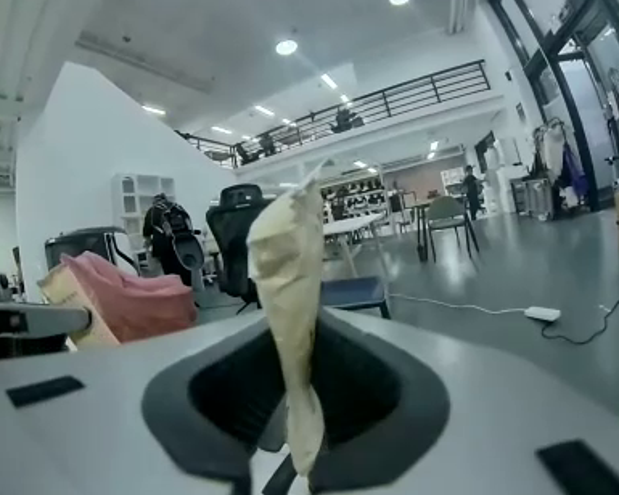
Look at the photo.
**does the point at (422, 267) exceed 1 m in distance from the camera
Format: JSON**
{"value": true}

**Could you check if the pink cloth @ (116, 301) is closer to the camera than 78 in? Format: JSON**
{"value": true}

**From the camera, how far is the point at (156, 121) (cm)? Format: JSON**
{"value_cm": 327.8}

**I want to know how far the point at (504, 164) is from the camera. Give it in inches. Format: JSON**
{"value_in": 161.6}

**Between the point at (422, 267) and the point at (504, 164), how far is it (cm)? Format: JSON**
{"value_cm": 363.0}

